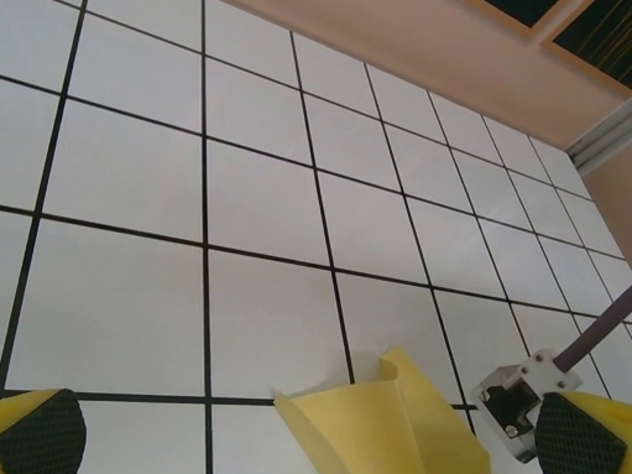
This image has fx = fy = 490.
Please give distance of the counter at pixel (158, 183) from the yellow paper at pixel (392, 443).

Roughly 8.9 inches.

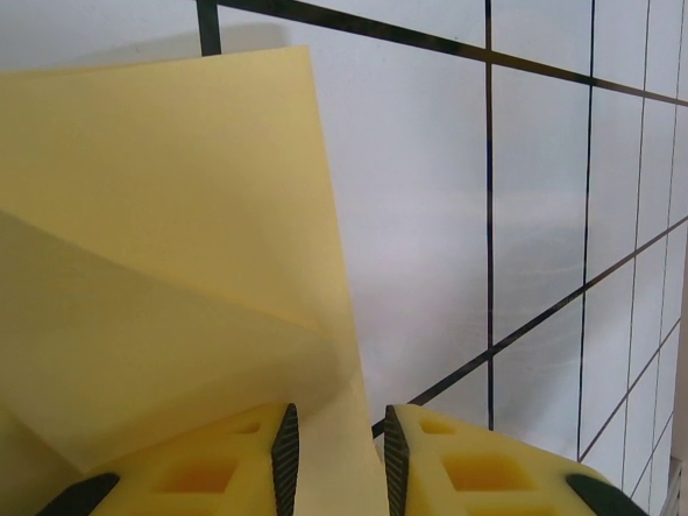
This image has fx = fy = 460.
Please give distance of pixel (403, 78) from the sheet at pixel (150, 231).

Roughly 3.0 inches.

